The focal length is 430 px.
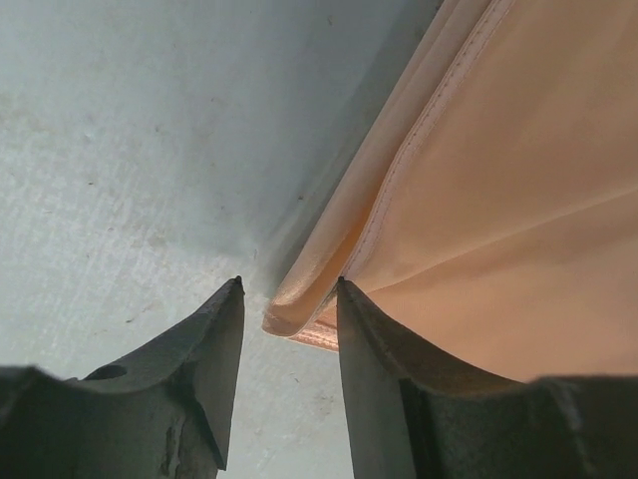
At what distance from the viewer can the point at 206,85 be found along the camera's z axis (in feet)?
0.447

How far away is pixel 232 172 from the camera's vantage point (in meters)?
0.150

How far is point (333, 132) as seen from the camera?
153 millimetres

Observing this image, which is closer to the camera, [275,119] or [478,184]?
[275,119]

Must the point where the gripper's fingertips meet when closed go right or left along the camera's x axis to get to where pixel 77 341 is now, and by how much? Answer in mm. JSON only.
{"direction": "left", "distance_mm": 85}

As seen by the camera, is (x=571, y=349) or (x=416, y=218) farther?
(x=571, y=349)

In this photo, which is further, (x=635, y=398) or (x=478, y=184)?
(x=478, y=184)

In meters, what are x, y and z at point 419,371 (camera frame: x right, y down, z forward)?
(0.017, 0.023, 0.075)

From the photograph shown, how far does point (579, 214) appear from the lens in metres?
0.193

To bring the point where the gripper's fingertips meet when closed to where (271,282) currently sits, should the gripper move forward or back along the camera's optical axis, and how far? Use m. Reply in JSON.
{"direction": "forward", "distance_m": 0.023}

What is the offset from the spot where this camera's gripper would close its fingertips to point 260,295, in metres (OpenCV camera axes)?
(-0.013, 0.006, 0.025)

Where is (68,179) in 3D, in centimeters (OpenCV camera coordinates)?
(-8.4, -2.0, 13.8)

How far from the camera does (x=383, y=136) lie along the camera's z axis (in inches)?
6.19

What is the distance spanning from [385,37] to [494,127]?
56 millimetres

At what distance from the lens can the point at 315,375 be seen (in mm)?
198

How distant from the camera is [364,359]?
9.4 centimetres

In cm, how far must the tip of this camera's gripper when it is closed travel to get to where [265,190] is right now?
3.7

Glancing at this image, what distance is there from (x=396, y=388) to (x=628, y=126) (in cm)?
17.3

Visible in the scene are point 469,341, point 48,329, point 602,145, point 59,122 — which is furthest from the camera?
point 469,341

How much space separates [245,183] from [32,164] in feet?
0.229

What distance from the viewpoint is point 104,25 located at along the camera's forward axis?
0.403 ft

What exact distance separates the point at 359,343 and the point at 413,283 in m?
0.093

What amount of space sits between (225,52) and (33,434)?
0.125 metres

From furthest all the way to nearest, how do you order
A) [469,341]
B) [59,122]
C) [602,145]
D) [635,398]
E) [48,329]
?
[469,341]
[602,145]
[48,329]
[59,122]
[635,398]

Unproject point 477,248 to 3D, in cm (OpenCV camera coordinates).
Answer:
(6.7, 0.4, 18.8)

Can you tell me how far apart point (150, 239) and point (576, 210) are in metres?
0.177

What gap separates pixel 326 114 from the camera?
149 mm
